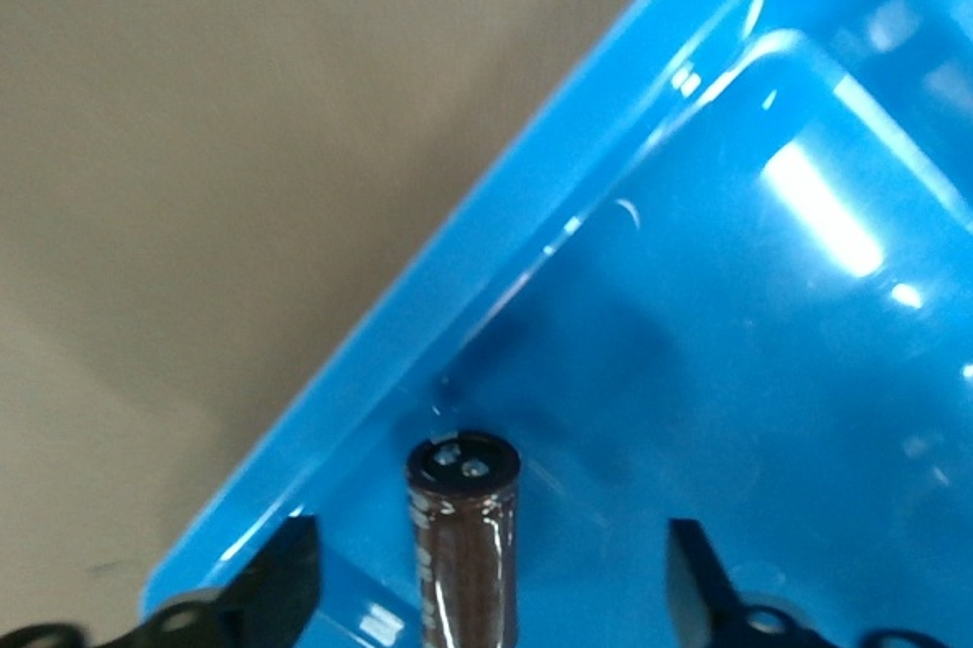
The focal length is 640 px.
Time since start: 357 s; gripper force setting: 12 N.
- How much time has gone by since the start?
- It has been 357 s since the start.
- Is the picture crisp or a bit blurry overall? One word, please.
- Blurry
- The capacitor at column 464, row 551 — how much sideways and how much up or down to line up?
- About 0.7 cm to the left and 0.4 cm up.
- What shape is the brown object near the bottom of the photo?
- A cylinder
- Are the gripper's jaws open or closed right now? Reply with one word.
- Open
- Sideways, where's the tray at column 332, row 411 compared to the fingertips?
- My estimate is 3.4 cm to the left.
